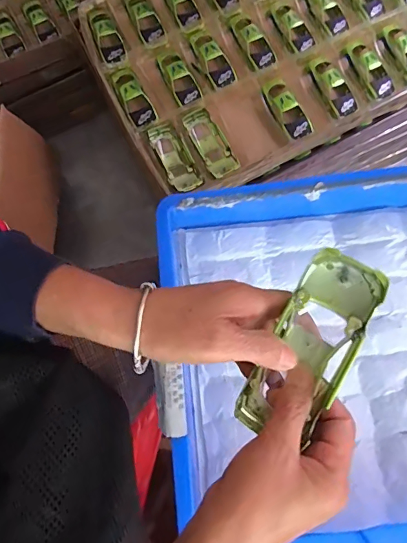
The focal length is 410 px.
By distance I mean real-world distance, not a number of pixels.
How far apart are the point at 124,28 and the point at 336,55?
0.412 meters

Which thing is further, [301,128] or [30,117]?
[30,117]

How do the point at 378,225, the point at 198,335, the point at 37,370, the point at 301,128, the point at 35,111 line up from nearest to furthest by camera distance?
the point at 198,335, the point at 37,370, the point at 378,225, the point at 301,128, the point at 35,111

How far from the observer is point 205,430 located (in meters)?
0.451

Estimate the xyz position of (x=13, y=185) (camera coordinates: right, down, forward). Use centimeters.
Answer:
(-39.8, -18.4, 84.6)

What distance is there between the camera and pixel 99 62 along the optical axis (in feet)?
2.390

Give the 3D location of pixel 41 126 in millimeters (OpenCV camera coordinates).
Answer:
(-419, -376, 1023)

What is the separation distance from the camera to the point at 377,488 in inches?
17.28

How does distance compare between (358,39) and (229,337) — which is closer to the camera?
(229,337)

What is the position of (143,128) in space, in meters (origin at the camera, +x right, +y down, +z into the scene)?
(-0.106, -0.254, 0.703)

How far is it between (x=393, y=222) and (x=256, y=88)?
1.308 feet

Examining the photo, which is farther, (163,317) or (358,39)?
(358,39)

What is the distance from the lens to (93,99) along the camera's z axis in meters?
1.001

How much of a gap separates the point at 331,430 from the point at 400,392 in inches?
8.05

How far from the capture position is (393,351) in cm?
45.5

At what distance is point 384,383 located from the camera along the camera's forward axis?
1.475ft

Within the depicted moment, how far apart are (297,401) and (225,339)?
7.1 centimetres

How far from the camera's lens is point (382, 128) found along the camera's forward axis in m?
0.809

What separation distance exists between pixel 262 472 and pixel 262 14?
79.9 cm

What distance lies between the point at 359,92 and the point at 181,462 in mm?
673

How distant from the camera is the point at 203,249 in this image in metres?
0.474

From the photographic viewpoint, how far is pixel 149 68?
737 millimetres

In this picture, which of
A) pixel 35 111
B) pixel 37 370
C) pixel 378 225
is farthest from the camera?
pixel 35 111
